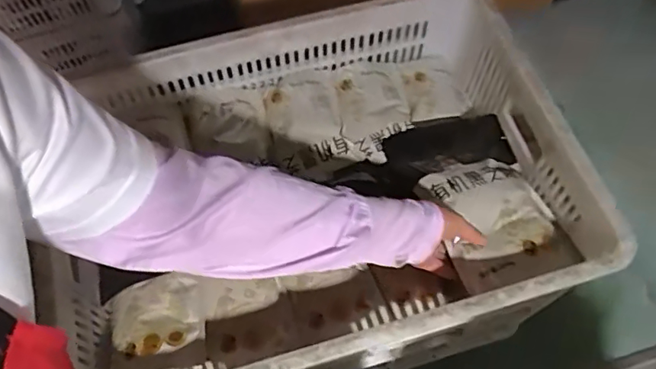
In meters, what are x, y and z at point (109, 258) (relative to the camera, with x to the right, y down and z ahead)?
(-0.142, 0.048, 0.337)

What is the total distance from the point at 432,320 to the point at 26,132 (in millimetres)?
393

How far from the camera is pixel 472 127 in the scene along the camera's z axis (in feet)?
2.342

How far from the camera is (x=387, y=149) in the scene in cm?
69.8

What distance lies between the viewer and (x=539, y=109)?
25.21 inches

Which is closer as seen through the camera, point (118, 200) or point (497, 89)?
point (118, 200)

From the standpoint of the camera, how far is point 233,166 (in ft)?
1.403

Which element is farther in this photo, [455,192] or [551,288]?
[455,192]

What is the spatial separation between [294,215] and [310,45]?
360mm

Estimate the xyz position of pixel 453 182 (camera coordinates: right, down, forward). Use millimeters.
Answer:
(152, -2, 643)

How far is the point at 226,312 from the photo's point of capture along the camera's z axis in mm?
601

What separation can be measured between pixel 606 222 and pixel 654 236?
1329mm

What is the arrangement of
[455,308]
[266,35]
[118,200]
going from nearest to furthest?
1. [118,200]
2. [455,308]
3. [266,35]

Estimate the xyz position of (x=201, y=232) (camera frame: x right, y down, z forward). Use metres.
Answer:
(-0.094, 0.035, 0.386)

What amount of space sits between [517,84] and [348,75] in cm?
23.8

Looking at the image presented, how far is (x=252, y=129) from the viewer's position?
2.415 ft

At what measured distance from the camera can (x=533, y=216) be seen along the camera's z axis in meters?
0.617

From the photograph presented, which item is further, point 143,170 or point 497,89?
point 497,89

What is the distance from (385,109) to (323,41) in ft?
0.409

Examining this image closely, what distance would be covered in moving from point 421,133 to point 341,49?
165mm

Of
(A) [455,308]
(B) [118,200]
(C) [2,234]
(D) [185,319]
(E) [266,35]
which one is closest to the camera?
(C) [2,234]

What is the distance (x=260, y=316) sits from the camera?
0.597m

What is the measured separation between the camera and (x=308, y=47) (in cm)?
73.0
